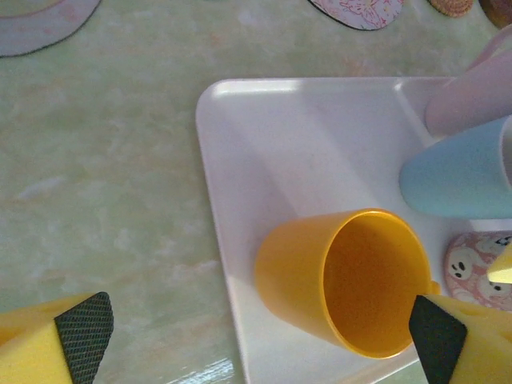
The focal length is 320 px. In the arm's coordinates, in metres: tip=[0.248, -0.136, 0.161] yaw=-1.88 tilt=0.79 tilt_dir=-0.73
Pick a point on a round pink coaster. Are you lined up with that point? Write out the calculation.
Round pink coaster: pixel (369, 15)
Going straight down, the gripper lands at: (183, 267)
Gap right in the image ≈ 0.184 m
Gap up in the image ≈ 0.268 m
Image right, in the arm's axes = (cos(yaw), sin(yaw)) = (cos(-1.88), sin(-1.88)) = (-0.304, -0.953)
Image up, in the arm's axes = (-sin(yaw), cos(yaw)) = (0.953, -0.304)
Move = gap right × image right + gap up × image up = 0.184 × (-0.304, -0.953) + 0.268 × (0.953, -0.304) = (0.199, -0.257) m
Goal = tip + move = (0.248, -0.136) + (0.199, -0.257) = (0.447, -0.393) m
Length of the move = √(0.199² + (-0.257)²) = 0.325 m
Lined up (within 0.02 m)? 0.325 ≥ 0.02, so no
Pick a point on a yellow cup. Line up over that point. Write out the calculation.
Yellow cup: pixel (344, 275)
Going straight down, the gripper lands at: (183, 267)
Gap right in the image ≈ 0.124 m
Gap up in the image ≈ -0.006 m
Image right, in the arm's axes = (cos(yaw), sin(yaw)) = (cos(-1.88), sin(-1.88)) = (-0.304, -0.953)
Image up, in the arm's axes = (-sin(yaw), cos(yaw)) = (0.953, -0.304)
Move = gap right × image right + gap up × image up = 0.124 × (-0.304, -0.953) + (-0.006) × (0.953, -0.304) = (-0.043, -0.116) m
Goal = tip + move = (0.248, -0.136) + (-0.043, -0.116) = (0.205, -0.252) m
Length of the move = √((-0.043)² + (-0.116)²) = 0.124 m
Lined up before the move (within 0.02 m)? 0.124 ≥ 0.02, so no
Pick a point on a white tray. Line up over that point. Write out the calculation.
White tray: pixel (294, 148)
Going straight down, the gripper lands at: (183, 267)
Gap right in the image ≈ 0.091 m
Gap up in the image ≈ 0.104 m
Image right, in the arm's axes = (cos(yaw), sin(yaw)) = (cos(-1.88), sin(-1.88)) = (-0.304, -0.953)
Image up, in the arm's axes = (-sin(yaw), cos(yaw)) = (0.953, -0.304)
Move = gap right × image right + gap up × image up = 0.091 × (-0.304, -0.953) + 0.104 × (0.953, -0.304) = (0.071, -0.118) m
Goal = tip + move = (0.248, -0.136) + (0.071, -0.118) = (0.319, -0.254) m
Length of the move = √(0.071² + (-0.118)²) = 0.138 m
Lined up before the move (within 0.02 m)? 0.138 ≥ 0.02, so no
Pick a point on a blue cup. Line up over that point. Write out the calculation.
Blue cup: pixel (459, 178)
Going straight down, the gripper lands at: (183, 267)
Gap right in the image ≈ 0.207 m
Gap up in the image ≈ 0.072 m
Image right, in the arm's axes = (cos(yaw), sin(yaw)) = (cos(-1.88), sin(-1.88)) = (-0.304, -0.953)
Image up, in the arm's axes = (-sin(yaw), cos(yaw)) = (0.953, -0.304)
Move = gap right × image right + gap up × image up = 0.207 × (-0.304, -0.953) + 0.072 × (0.953, -0.304) = (0.006, -0.219) m
Goal = tip + move = (0.248, -0.136) + (0.006, -0.219) = (0.254, -0.355) m
Length of the move = √(0.006² + (-0.219)²) = 0.219 m
Lined up before the move (within 0.02 m)? 0.219 ≥ 0.02, so no
